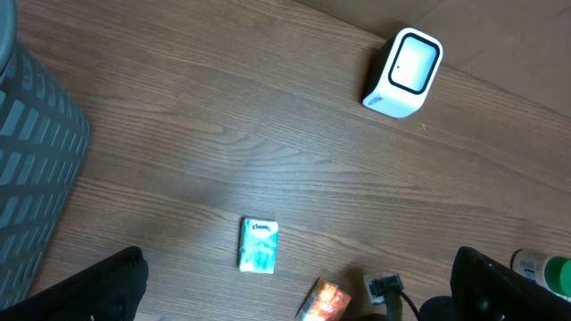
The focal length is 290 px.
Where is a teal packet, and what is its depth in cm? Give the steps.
Position in the image: (259, 241)
Edges: (256, 272), (260, 221)
Span in the image = √((260 − 256)² + (272 − 221)²) = 51 px
Real span ≈ 7.4 cm
Depth = focal length × real span ÷ span in the image = 290 × 7.4 ÷ 51 = 42.1 cm
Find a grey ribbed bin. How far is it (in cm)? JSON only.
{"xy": [45, 125], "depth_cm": 24.7}
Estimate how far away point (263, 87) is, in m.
0.473
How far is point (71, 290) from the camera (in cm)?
6.6
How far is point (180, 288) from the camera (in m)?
0.411
